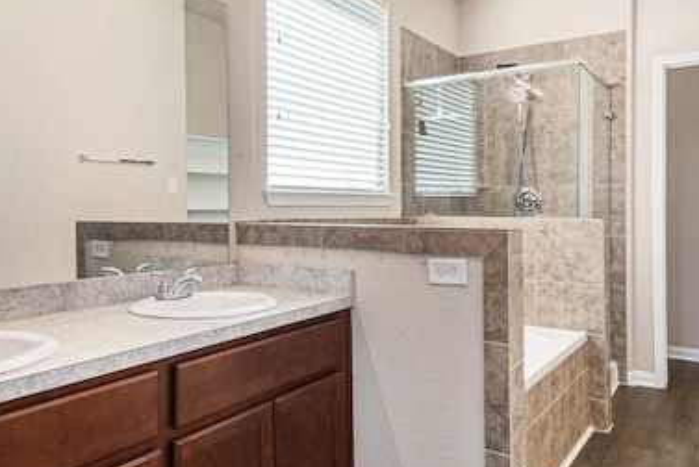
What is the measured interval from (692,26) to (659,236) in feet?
4.30

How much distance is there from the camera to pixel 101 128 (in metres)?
1.98

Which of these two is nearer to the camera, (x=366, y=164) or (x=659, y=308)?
(x=366, y=164)

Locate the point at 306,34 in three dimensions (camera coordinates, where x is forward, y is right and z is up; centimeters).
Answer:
(302, -22, 102)

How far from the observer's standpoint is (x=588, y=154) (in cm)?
384

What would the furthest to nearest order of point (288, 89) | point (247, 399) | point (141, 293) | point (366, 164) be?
point (366, 164)
point (288, 89)
point (141, 293)
point (247, 399)

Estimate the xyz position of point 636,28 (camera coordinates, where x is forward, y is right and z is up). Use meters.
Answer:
(4.13, 1.82, 1.33)

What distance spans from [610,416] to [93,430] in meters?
2.97

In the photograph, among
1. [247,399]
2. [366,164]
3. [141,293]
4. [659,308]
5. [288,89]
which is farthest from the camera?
[659,308]

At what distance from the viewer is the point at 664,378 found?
424 cm

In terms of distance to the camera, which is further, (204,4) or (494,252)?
(204,4)

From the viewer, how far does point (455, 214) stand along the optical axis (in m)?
3.93

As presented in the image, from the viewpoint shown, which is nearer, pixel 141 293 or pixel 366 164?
pixel 141 293

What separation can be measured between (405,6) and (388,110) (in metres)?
0.73

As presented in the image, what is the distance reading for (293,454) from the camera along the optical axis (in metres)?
1.98

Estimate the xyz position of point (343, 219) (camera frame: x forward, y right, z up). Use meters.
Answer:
(3.30, -0.04, 0.08)

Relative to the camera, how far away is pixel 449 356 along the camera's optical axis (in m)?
2.06

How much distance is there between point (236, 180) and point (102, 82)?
74cm

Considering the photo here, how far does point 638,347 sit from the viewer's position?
427 cm

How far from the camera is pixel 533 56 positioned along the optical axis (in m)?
4.37

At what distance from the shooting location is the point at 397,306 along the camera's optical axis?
7.09 feet

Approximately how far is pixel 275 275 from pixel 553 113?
219cm

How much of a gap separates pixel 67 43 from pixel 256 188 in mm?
1057
